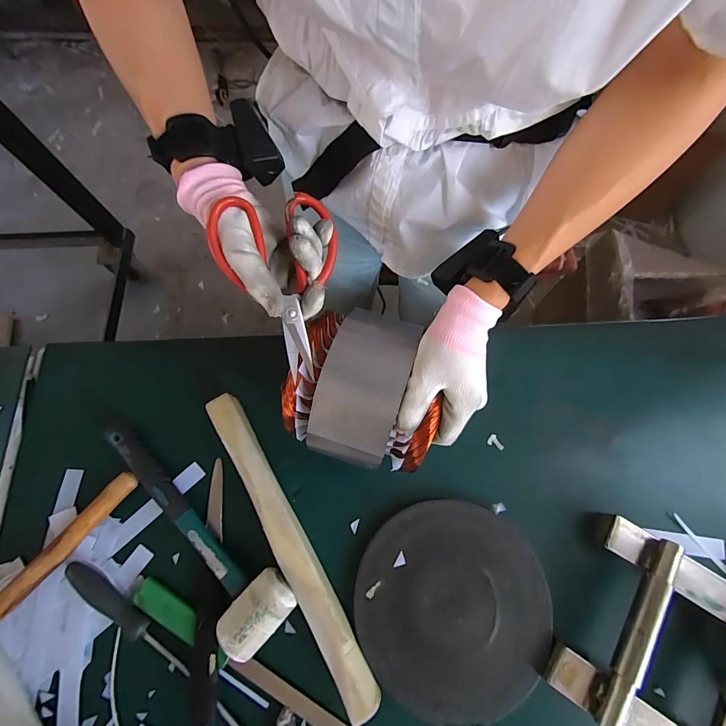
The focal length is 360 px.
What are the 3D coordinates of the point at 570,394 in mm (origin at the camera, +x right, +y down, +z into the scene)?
(255, 39, 444)

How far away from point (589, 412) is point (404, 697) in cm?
36.3

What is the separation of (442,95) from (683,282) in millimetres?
1152

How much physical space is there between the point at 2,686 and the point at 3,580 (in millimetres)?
96

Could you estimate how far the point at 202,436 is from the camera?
43.8 centimetres

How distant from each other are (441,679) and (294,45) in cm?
57.6

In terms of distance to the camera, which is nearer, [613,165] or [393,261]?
[613,165]

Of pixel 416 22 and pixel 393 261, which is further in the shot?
pixel 393 261

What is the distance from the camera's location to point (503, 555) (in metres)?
0.382

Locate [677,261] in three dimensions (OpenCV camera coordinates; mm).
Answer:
(790, -255, 907)

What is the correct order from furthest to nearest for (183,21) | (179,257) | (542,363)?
(179,257) → (542,363) → (183,21)

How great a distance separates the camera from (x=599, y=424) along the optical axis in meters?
0.436

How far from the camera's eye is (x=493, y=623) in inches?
14.21

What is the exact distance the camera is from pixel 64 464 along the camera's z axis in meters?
0.425

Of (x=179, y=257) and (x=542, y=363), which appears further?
(x=179, y=257)

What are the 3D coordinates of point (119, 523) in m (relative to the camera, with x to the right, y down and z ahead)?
(-0.271, 0.179, 0.402)

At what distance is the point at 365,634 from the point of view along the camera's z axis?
1.179 ft

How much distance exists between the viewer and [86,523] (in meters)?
0.383

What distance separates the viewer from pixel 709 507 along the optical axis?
404 mm

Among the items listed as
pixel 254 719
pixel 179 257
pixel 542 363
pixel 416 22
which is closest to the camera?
pixel 416 22

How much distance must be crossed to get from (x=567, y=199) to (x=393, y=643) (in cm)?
42.6

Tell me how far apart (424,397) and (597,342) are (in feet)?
0.987

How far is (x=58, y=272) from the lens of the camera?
4.347 feet
